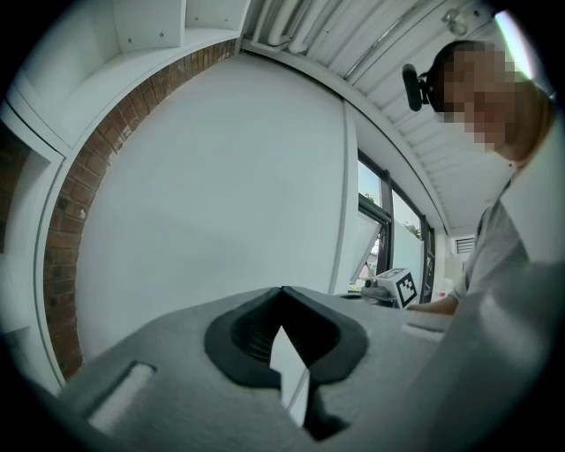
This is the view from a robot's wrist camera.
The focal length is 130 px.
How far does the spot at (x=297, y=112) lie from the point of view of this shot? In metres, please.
0.636 m.

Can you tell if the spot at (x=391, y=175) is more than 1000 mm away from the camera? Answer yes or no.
Yes.

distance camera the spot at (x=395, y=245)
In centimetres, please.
130.5 cm.

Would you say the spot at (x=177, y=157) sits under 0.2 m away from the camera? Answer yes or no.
No.

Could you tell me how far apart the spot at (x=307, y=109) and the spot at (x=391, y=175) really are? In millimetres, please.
1524 mm.

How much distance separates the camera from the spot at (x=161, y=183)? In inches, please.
14.0 in.

